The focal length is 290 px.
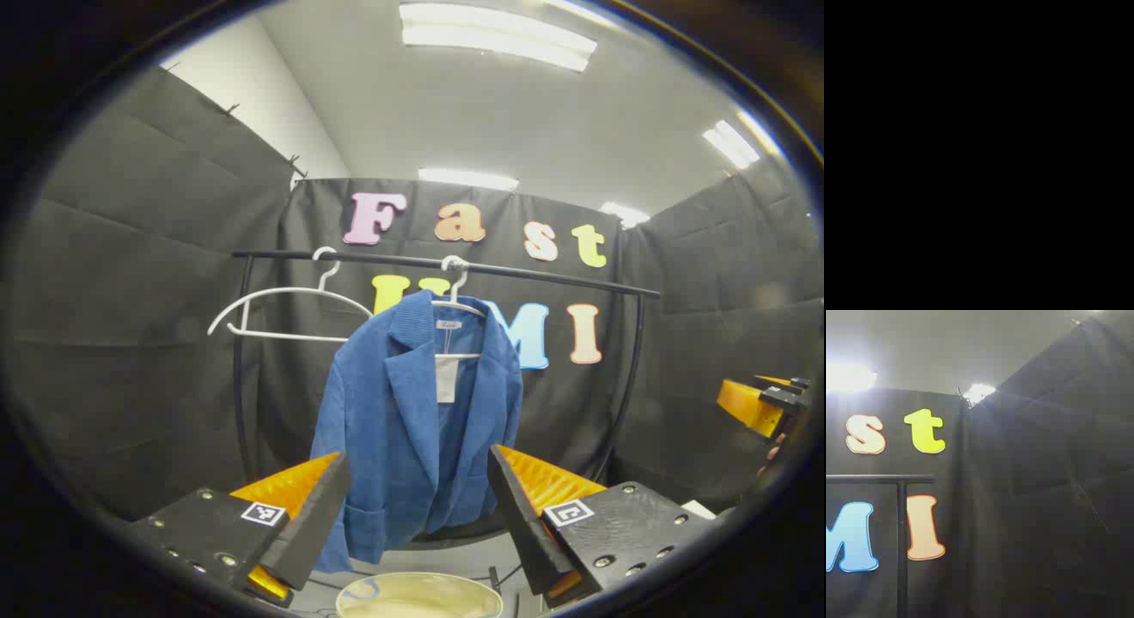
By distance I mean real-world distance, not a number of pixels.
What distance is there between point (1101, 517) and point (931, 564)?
0.772 m

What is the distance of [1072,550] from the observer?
896mm

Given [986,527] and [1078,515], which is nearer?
[1078,515]

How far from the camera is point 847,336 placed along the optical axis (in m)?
2.424

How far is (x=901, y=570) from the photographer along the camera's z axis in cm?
45.8

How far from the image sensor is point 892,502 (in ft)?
3.912

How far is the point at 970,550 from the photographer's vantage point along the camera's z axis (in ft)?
4.229

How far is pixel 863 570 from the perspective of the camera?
98.3cm

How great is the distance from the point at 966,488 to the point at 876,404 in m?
0.678

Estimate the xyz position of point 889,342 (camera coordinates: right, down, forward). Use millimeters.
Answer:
(-828, -1532, 2692)

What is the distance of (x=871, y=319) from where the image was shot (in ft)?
7.446

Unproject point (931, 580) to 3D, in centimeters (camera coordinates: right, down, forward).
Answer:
(-19.0, 58.1, 114.3)

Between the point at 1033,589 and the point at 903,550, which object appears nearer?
the point at 903,550

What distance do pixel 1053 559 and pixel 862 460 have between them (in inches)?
37.44

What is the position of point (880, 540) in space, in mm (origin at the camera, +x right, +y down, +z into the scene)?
(-408, 366, 1084)

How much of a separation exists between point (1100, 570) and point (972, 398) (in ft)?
4.140

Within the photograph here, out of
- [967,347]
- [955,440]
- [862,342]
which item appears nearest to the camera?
[955,440]

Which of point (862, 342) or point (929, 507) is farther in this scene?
point (862, 342)

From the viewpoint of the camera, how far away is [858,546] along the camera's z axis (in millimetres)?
1018

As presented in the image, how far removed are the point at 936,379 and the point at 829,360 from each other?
4.718 ft

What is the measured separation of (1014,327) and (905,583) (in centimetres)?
307.7

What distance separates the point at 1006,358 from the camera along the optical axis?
11.114 feet

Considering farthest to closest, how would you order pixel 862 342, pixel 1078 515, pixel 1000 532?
pixel 862 342, pixel 1000 532, pixel 1078 515
